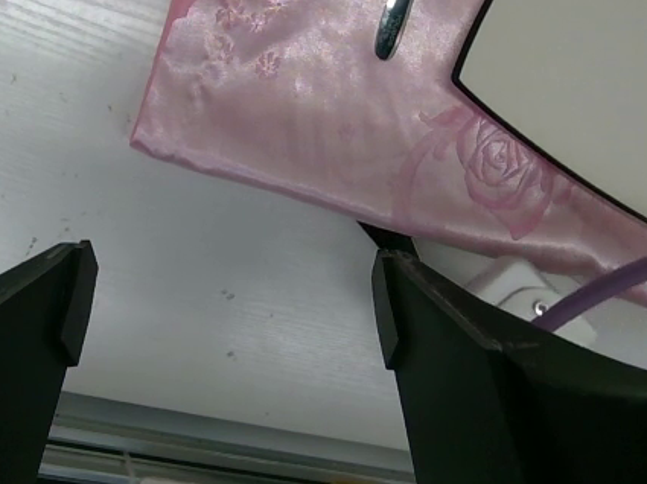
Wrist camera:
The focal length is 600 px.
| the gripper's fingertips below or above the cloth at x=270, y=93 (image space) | below |
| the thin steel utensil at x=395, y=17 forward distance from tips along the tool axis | 219 mm |
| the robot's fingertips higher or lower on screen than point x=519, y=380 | higher |
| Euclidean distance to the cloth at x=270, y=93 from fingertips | 205 mm |
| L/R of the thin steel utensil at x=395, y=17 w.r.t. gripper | right |
